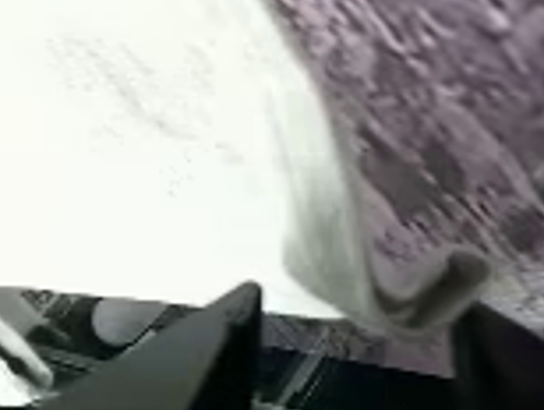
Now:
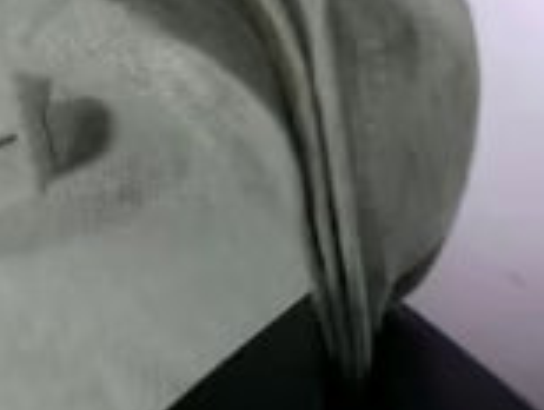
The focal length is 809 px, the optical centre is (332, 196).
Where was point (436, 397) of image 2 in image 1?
on the gripper
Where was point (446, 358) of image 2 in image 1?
on the gripper
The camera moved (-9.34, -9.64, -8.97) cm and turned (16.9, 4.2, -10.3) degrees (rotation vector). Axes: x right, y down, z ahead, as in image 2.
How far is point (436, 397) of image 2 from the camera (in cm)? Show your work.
In image 1: it moves with the camera, so can't triangulate
Estimated depth ~ 13.9 cm
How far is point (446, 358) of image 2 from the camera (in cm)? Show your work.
In image 1: it moves with the camera, so can't triangulate
Estimated depth ~ 15.7 cm
